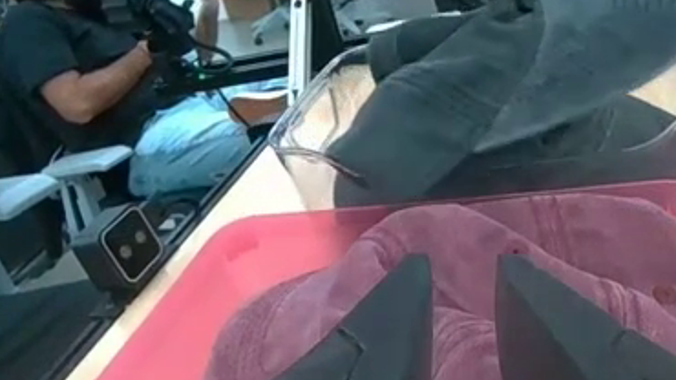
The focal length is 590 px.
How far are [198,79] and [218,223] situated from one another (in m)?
0.433

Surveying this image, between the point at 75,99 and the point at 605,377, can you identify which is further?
the point at 75,99

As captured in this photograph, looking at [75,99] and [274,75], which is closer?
[274,75]

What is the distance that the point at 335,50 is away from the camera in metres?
0.772

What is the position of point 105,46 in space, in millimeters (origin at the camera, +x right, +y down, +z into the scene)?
(-641, -401, 1727)

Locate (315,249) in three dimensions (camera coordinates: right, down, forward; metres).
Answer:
(-0.011, 0.033, 0.332)

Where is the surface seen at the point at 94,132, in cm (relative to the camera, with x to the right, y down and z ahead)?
(-64.8, -15.6, 167.8)

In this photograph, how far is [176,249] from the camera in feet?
1.588

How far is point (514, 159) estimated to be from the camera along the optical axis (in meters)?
0.292

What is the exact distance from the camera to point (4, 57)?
5.400 ft

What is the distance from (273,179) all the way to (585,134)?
0.322 metres

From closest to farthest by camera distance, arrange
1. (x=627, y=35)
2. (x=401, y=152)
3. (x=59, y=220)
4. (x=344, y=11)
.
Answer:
(x=627, y=35) → (x=401, y=152) → (x=344, y=11) → (x=59, y=220)

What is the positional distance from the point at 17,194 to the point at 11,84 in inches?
35.84

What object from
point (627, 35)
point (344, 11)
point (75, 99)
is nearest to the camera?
point (627, 35)

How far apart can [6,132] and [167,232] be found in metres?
1.508

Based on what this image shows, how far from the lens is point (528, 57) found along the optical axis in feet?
0.892

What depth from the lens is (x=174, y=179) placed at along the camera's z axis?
5.495ft

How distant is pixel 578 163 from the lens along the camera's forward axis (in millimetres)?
285

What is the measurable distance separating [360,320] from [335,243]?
0.250 metres

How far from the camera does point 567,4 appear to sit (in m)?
0.264

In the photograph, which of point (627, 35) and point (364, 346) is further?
point (627, 35)

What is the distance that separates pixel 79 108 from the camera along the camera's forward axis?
5.331 ft

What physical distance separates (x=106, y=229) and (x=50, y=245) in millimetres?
1675
